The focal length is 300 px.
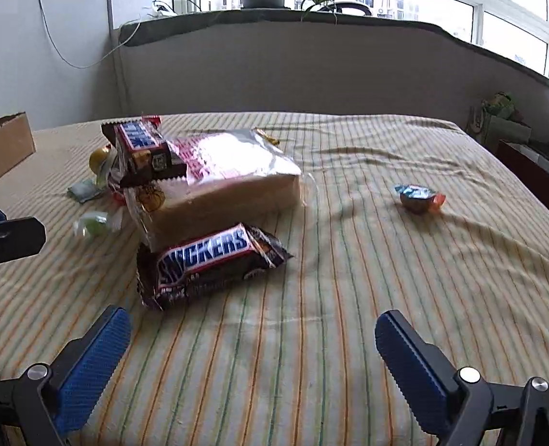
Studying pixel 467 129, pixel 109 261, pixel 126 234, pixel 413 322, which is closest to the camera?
pixel 413 322

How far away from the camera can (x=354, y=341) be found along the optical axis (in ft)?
0.399

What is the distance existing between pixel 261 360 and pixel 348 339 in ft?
0.131

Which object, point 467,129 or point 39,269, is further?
point 467,129

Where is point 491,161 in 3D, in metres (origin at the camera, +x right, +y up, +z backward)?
(0.272, 0.075, -0.292)

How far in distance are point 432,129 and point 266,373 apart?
40.2 cm

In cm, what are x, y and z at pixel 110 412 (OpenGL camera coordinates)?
(-6.3, -7.5, -8.6)

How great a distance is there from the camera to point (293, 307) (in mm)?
137

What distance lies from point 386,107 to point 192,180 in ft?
2.480

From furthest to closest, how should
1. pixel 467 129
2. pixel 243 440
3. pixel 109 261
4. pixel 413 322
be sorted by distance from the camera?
pixel 467 129, pixel 109 261, pixel 413 322, pixel 243 440

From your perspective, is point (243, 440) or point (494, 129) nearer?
point (243, 440)

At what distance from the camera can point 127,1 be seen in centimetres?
67.2

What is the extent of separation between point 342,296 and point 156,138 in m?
0.136

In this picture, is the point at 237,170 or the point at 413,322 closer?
the point at 413,322

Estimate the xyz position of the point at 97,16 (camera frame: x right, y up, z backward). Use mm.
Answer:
(-480, 586, -570)

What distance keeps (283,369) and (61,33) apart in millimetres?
801

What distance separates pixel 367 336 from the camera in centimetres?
12.3

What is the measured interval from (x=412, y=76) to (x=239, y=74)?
1.581ft

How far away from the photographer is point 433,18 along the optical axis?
3.785 ft

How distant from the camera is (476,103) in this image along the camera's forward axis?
689mm

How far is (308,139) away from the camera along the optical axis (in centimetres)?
31.7

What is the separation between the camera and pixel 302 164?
0.266 metres

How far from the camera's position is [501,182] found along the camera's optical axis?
0.246 m
